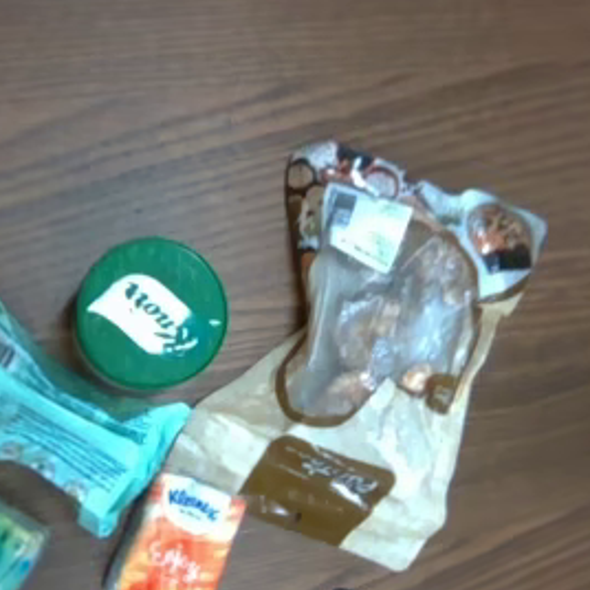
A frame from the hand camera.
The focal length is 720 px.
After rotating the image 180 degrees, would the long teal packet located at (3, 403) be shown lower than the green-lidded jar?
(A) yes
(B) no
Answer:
(B) no
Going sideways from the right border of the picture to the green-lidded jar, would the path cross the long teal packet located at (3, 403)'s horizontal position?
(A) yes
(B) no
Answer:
(B) no
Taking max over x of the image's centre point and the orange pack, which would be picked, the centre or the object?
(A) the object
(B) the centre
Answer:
(B) the centre
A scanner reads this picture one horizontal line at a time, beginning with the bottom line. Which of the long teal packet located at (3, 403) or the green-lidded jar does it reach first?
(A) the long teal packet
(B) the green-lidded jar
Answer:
(A) the long teal packet
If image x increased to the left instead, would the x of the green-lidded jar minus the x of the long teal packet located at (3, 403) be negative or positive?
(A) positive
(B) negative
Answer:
(B) negative
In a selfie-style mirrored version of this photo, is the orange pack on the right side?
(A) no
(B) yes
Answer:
(B) yes
